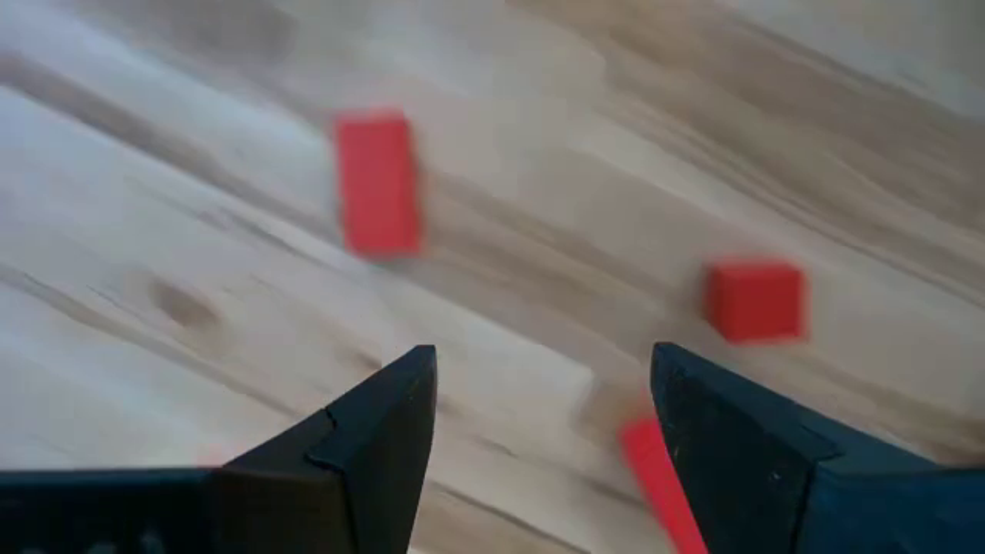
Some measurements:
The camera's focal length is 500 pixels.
To approach the red cube seen at (756,300) from the side facing the red bar seen at (377,182), do I come in from the left or right, in the camera view?
a. left
b. right
a
Annotating this image, I draw a line starting at the gripper and ending at the red bar seen at (377,182). Does it head left or right?
a. left
b. right
a
Would the red cube seen at (756,300) appear on the right or left if this photo were shown unmirrored?
a. right
b. left
a
